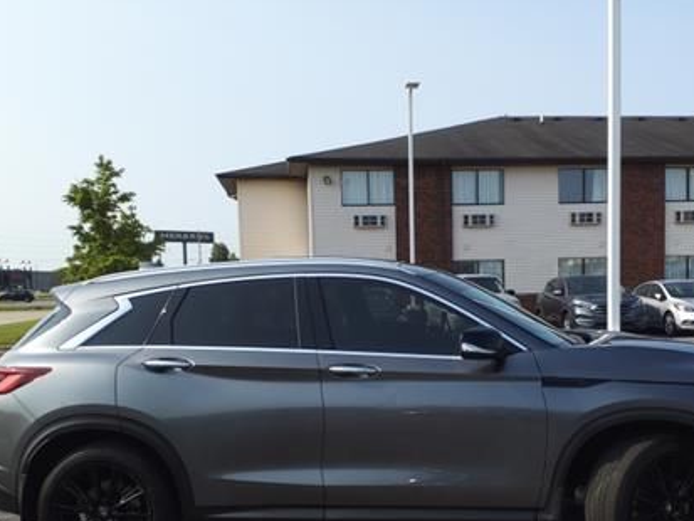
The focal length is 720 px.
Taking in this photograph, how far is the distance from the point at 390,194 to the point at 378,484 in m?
24.6

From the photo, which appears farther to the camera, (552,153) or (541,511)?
(552,153)

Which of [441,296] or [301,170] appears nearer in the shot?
[441,296]

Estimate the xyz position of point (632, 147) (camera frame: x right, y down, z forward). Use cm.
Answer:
(1164, -461, 2882)

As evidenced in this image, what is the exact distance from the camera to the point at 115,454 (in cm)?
392

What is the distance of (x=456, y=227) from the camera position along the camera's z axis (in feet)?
91.6

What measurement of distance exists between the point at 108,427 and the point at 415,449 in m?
1.67

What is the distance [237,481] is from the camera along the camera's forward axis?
12.5 feet

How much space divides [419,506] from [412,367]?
74 cm

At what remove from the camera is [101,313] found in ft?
13.7

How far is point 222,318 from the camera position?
4.05 metres

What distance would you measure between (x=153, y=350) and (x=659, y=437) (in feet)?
9.02

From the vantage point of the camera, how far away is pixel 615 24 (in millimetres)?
10257

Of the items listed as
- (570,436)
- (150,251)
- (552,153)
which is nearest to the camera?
(570,436)

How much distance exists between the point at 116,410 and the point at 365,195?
80.0 ft

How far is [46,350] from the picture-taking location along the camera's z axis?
4144 mm

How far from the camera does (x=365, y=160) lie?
2759cm

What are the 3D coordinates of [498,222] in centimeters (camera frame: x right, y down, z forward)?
(594, -147, 2790)

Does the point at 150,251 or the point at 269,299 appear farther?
the point at 150,251

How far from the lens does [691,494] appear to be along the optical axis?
3581 mm

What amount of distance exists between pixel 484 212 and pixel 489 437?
25.0 metres

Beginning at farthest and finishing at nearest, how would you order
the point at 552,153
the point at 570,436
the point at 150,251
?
the point at 150,251 > the point at 552,153 > the point at 570,436

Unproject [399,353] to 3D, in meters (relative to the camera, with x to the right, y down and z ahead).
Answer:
(0.28, 0.50, 3.78)
